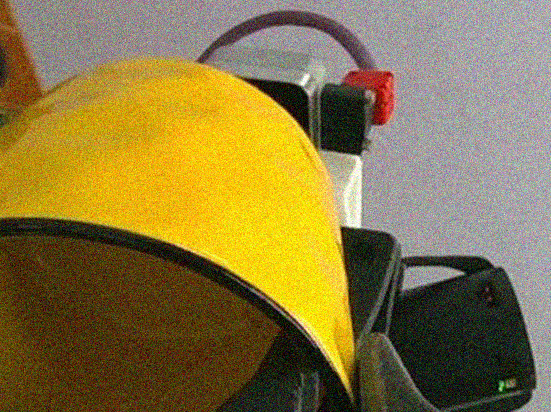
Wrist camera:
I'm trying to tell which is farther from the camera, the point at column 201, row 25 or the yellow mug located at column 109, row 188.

Comparing the point at column 201, row 25 with the yellow mug located at column 109, row 188, the object at greater depth is the point at column 201, row 25.

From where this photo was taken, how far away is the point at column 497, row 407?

The point at column 497, row 407 appears at a camera distance of 31.0 centimetres.

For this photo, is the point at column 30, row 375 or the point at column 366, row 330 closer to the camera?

When the point at column 30, row 375 and the point at column 366, row 330 are compared by distance to the camera, the closer is the point at column 30, row 375.

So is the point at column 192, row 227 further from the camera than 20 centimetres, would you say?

No

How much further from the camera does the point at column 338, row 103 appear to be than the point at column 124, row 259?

The distance from the camera to the point at column 338, row 103 exceeds that to the point at column 124, row 259 by 7.6 centimetres.

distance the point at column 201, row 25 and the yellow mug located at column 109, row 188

A straight line from the point at column 201, row 25 to the yellow mug located at column 109, row 188 would be 72.2 centimetres long.

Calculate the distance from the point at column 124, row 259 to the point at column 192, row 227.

A straight line from the point at column 124, row 259 to the point at column 192, row 227 would be 6.9 centimetres long.

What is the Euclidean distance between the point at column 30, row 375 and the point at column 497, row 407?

The distance of the point at column 30, row 375 from the point at column 497, row 407 is about 21.9 centimetres.

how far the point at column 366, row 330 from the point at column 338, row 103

The estimated distance from the point at column 338, row 103 to the point at column 366, row 330 is 8.2 centimetres.

